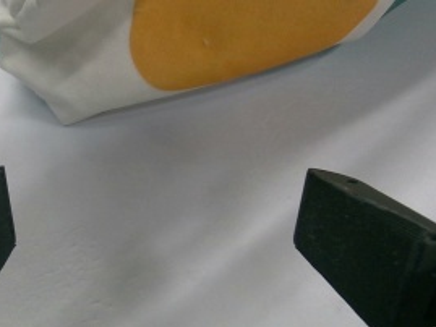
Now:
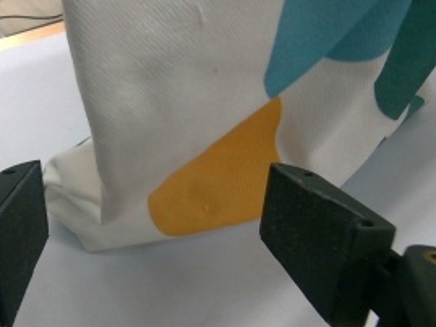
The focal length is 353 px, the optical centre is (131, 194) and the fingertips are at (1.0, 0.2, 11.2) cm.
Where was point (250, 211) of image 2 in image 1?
[265, 41]
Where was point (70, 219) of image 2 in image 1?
[34, 78]
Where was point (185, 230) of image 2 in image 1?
[182, 79]
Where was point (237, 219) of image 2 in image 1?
[250, 56]
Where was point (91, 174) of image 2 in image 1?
[50, 3]
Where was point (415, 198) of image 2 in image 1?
out of view
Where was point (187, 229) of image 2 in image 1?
[184, 77]
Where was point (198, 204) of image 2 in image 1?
[195, 38]
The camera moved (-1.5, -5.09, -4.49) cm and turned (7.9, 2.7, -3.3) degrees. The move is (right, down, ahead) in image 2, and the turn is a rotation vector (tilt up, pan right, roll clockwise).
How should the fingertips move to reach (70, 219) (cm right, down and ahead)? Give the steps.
Same point in image 1: (34, 78)
Lens distortion: small
Corrected for the turn = (34, 78) rotated by (-7.9, -2.7, 3.3) degrees = (25, 123)
Parallax in y = 123 − 219 = -96 px
Pixels from centre = 123 − 194 = -71 px
Depth = (focal length × move down − pixels from centre × move ahead) / parallax = (353 × (-5.09) − (-71) × (-4.49)) / (-96) = (-1796.77 − 318.79) / (-96) = -2115.56 / (-96) = 22.0 cm
Right of the camera = (x − centre x) × depth / focal length = (70 − 131) × 22.0 / 353 = -3.8 cm
Down from the camera = (y − centre y) × depth / focal length = (219 − 194) × 22.0 / 353 = 1.6 cm
From the fingertips = (right, down, depth) − fingertips = (-3.8, 1.6, 22.0) − (1.0, 0.2, 11.2) = (-4.8, 1.4, 10.8) cm
Between the fingers? no
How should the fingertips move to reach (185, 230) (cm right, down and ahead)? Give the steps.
Same point in image 1: (182, 79)
Lens distortion: small
Corrected for the turn = (182, 79) rotated by (-7.9, -2.7, 3.3) degrees = (169, 134)
Parallax in y = 134 − 230 = -96 px
Pixels from centre = 134 − 194 = -60 px
Depth = (focal length × move down − pixels from centre × move ahead) / parallax = (353 × (-5.09) − (-60) × (-4.49)) / (-96) = (-1796.77 − 269.4) / (-96) = -2066.17 / (-96) = 21.5 cm
Right of the camera = (x − centre x) × depth / focal length = (185 − 131) × 21.5 / 353 = 3.3 cm
Down from the camera = (y − centre y) × depth / focal length = (230 − 194) × 21.5 / 353 = 2.2 cm
From the fingertips = (right, down, depth) − fingertips = (3.3, 2.2, 21.5) − (1.0, 0.2, 11.2) = (2.3, 2.0, 10.3) cm
Between the fingers? no
